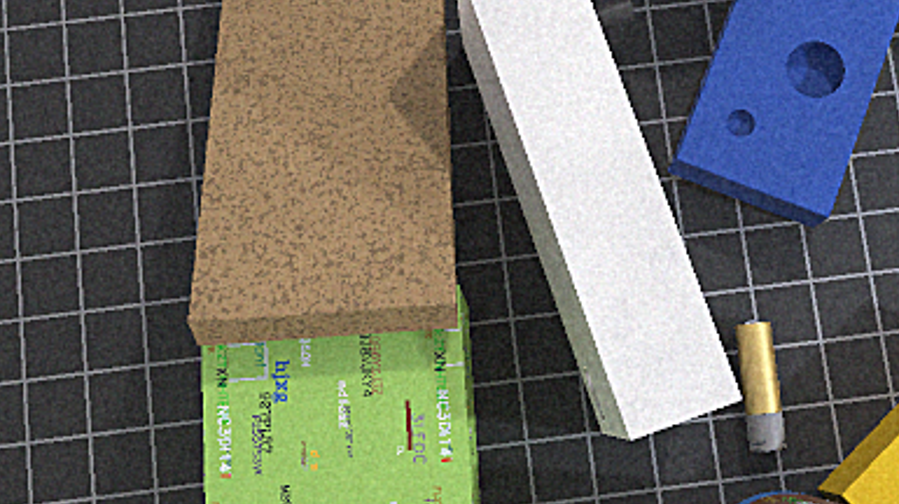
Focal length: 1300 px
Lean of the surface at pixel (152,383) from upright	90°
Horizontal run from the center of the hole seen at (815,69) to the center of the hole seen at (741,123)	0.038 m
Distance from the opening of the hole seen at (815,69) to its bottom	0.010 m
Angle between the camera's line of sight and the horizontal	83°
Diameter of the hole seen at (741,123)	0.011 m
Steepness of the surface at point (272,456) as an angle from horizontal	0°
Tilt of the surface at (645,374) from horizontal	0°
